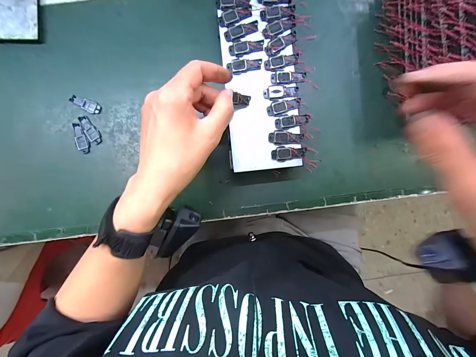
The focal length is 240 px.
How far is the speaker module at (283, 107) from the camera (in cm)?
27.1
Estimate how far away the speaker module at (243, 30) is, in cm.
26.7
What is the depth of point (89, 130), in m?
0.306
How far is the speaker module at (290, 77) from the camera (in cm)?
26.9
